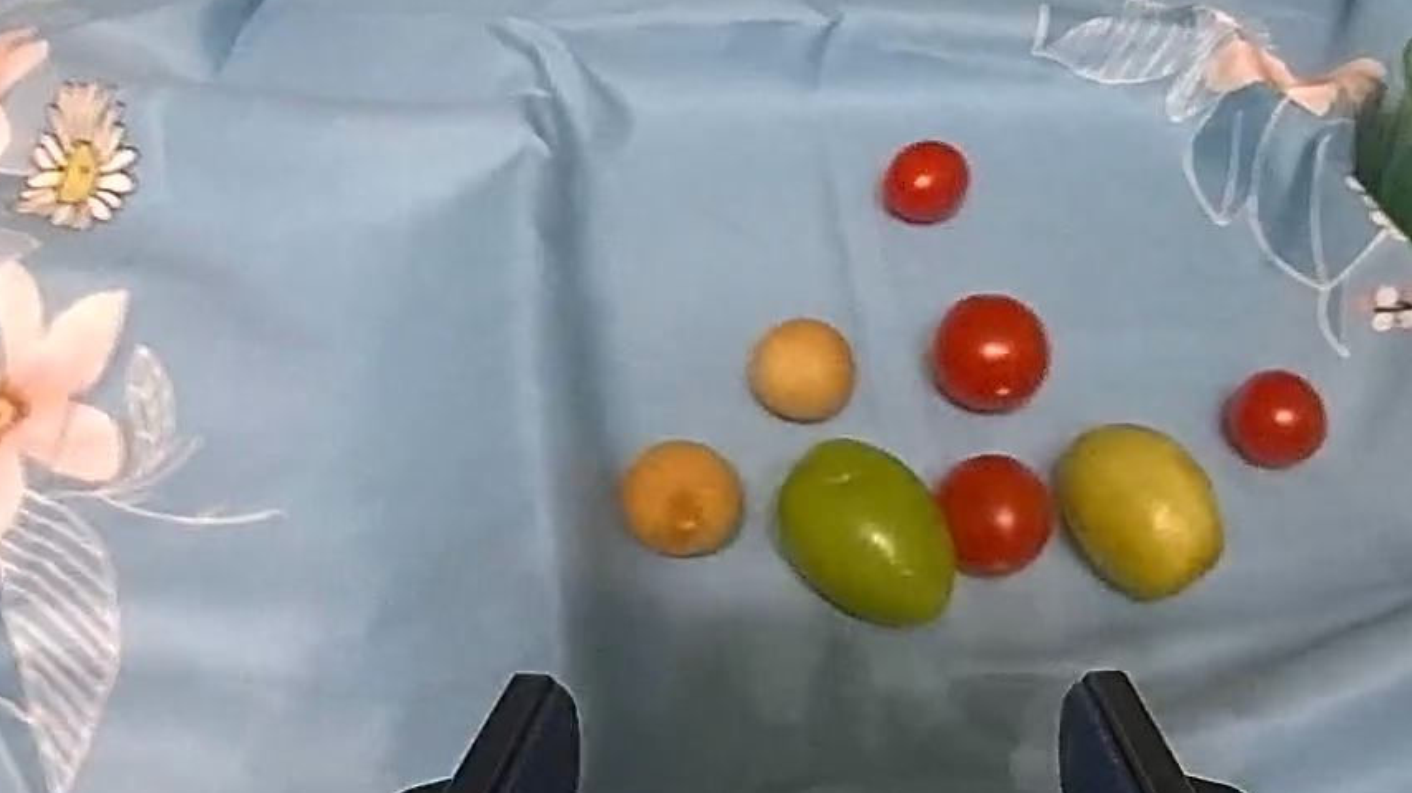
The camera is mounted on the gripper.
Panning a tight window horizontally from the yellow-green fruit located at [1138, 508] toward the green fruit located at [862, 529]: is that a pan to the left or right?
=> Left
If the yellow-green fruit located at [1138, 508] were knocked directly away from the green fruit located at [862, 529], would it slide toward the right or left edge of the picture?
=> Right
